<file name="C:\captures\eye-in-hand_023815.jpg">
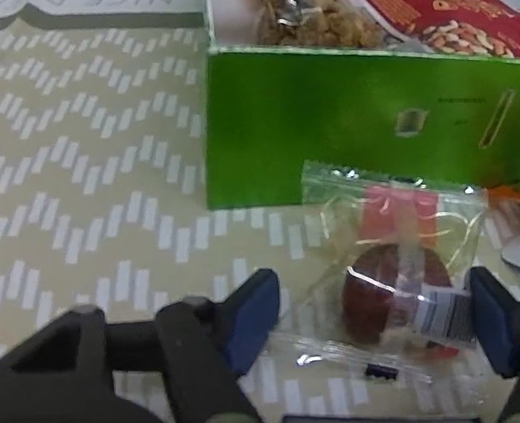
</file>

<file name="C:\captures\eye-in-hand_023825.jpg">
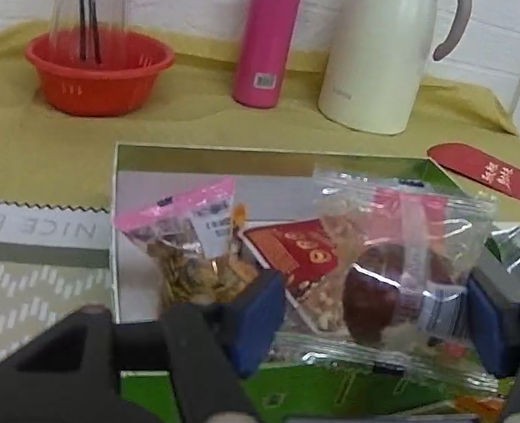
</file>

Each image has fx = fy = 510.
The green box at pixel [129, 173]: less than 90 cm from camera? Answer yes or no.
yes

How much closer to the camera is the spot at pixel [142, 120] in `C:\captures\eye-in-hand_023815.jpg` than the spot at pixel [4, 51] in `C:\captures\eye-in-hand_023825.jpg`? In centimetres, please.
39.2 cm

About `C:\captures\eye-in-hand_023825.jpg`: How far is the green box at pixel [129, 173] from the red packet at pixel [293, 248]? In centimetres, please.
13.8 cm

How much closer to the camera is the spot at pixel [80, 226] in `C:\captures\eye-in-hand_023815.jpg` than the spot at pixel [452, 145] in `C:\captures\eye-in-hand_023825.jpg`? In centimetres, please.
47.8 cm

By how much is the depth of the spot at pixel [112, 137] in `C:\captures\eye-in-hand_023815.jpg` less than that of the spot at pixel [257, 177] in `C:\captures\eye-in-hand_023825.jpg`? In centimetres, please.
19.2 cm

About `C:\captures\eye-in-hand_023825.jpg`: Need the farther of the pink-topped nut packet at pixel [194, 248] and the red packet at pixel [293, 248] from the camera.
the red packet

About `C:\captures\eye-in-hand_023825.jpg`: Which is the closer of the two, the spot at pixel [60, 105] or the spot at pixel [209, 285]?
the spot at pixel [209, 285]

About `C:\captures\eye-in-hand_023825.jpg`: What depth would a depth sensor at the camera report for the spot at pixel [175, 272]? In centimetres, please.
29.0 cm

